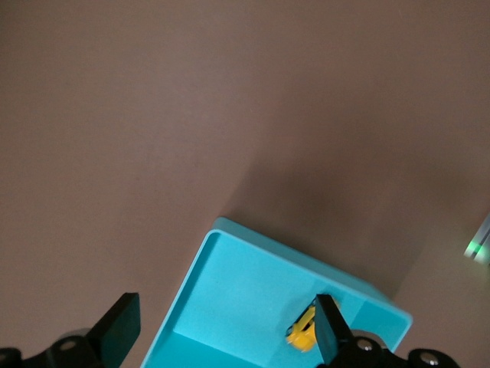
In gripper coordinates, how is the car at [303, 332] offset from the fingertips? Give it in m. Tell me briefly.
Move 0.103 m right, 0.205 m down and 0.307 m forward.
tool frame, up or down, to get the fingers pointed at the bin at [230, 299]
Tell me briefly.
Go down.
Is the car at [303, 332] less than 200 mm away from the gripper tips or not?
no
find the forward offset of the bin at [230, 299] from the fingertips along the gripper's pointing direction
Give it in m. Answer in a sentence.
Along where the gripper points, the separation between its tips and the bin at [230, 299] is 0.311 m.
